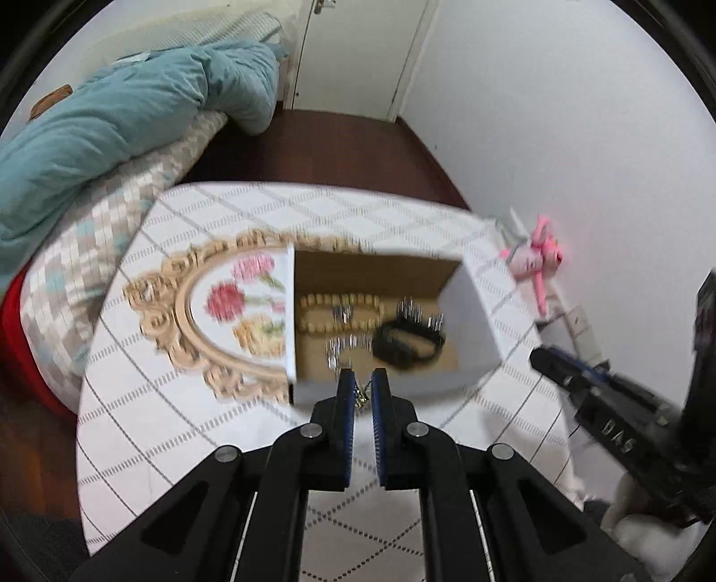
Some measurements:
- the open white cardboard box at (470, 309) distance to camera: 10 inches
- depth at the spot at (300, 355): 10 inches
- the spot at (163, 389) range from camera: 8 inches
